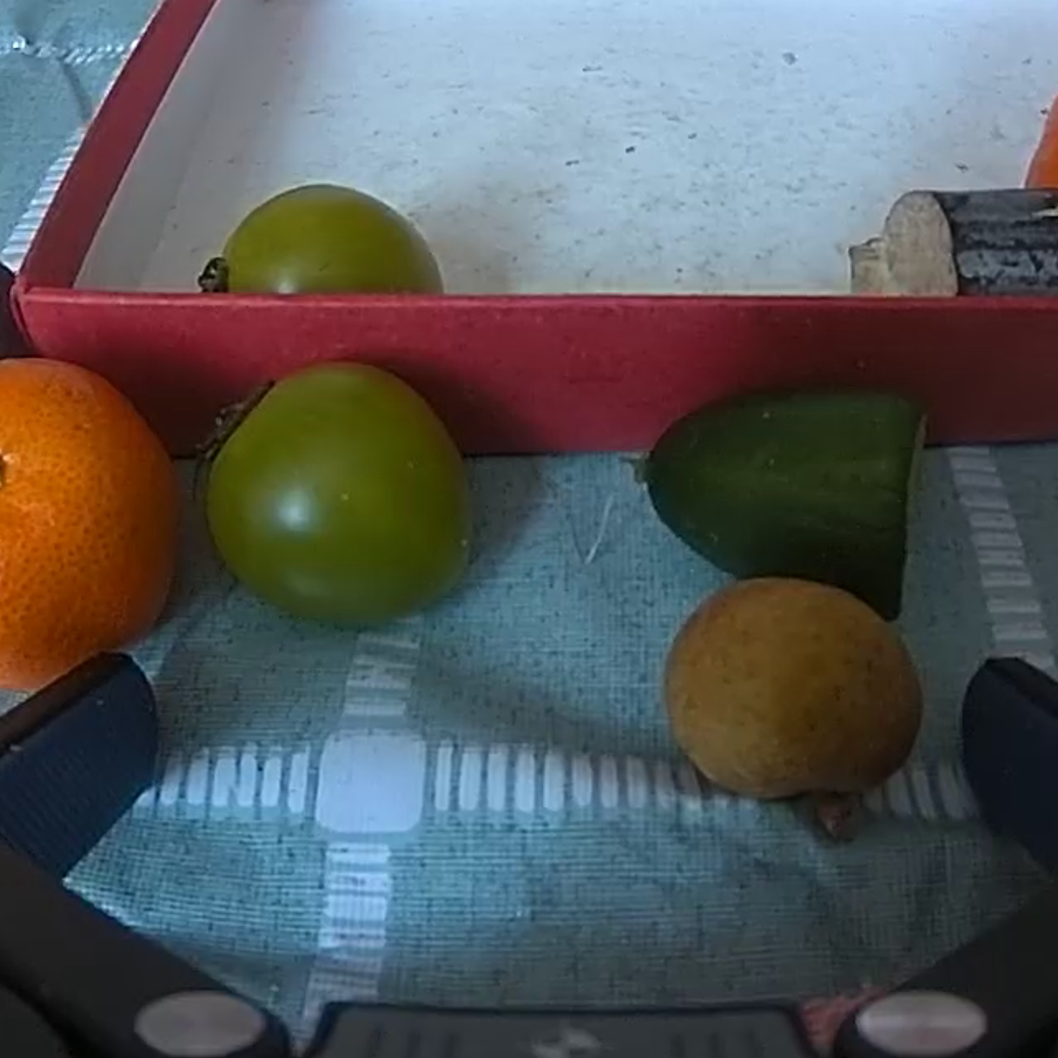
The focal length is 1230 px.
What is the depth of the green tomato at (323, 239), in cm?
17.9
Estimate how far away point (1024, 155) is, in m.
0.250
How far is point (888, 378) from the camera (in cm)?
17.0
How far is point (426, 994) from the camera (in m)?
0.121
